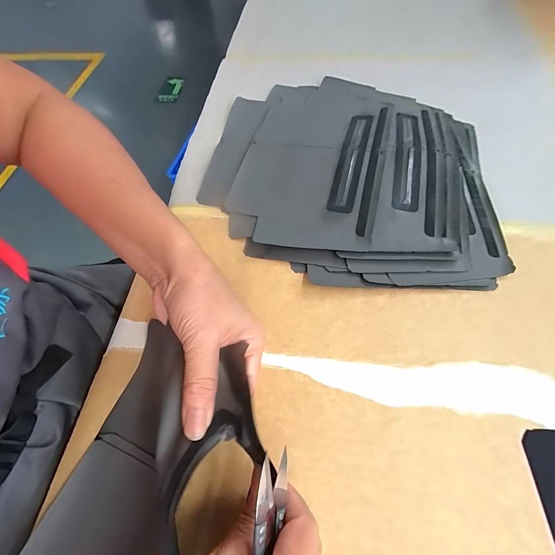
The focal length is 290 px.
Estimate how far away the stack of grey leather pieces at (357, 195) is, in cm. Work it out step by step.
Edge pixels: (196, 199), (494, 207)
True size ≈ 36.7 cm
Size in pixels = √((494 − 196)² + (207 − 199)²) = 298 px
Distance from the camera = focal length × true size / size in pixels = 290 × 36.7 / 298 = 35.7 cm
